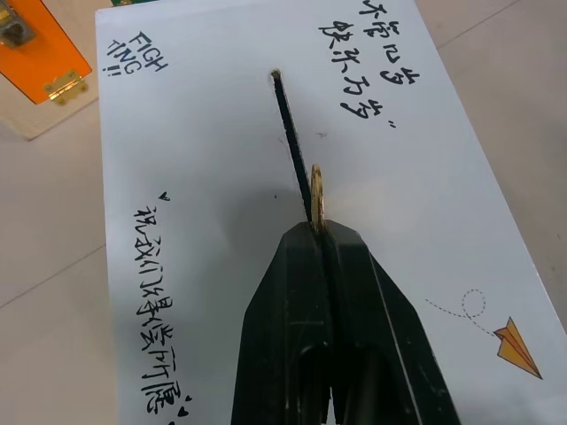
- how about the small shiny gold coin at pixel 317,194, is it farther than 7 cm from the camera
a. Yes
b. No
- a. Yes
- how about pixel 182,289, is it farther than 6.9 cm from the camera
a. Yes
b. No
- a. Yes
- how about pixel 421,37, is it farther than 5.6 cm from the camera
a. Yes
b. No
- a. Yes
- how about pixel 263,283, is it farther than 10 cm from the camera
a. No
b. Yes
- a. No
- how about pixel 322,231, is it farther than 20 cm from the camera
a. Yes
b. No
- b. No
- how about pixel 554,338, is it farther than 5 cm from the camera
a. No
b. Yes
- b. Yes
